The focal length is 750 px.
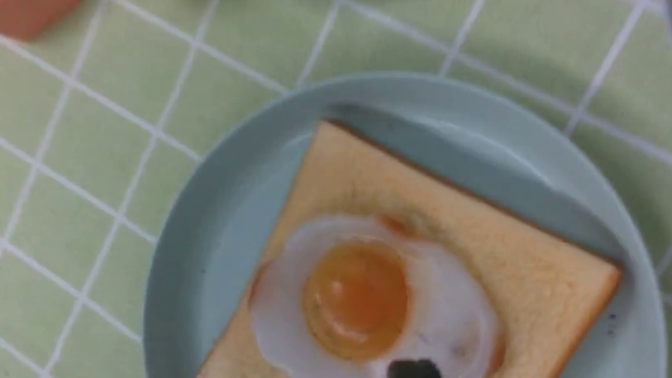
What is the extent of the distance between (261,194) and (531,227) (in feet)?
0.345

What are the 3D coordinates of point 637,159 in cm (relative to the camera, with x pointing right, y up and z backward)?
(10.0, 1.0, -25.6)

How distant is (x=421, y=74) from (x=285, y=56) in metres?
0.064

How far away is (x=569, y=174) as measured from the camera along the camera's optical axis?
0.251m

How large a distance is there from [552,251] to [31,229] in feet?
0.730

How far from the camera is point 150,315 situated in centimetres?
29.1

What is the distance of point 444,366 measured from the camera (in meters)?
0.249

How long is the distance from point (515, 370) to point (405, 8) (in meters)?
0.134

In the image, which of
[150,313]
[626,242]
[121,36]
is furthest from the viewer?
[121,36]

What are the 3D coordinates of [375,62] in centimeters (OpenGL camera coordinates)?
(1.5, 4.7, -28.4)

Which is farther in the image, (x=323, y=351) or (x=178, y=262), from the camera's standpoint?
(x=178, y=262)

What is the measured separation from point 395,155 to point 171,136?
0.327ft

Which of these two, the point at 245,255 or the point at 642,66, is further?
the point at 245,255

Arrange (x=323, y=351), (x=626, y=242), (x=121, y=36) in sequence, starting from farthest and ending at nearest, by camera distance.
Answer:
(x=121, y=36) > (x=323, y=351) > (x=626, y=242)

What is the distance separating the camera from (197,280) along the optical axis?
0.990 feet

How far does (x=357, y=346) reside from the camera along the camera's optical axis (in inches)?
10.21

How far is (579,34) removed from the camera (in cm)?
26.2

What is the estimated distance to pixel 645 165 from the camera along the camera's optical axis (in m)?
0.256

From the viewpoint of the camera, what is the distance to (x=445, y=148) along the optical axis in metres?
0.273

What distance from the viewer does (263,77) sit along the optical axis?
29.8cm

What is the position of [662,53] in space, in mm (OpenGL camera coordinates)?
(106, 44, -254)

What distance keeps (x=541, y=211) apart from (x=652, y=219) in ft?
0.115

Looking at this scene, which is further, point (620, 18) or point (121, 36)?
point (121, 36)
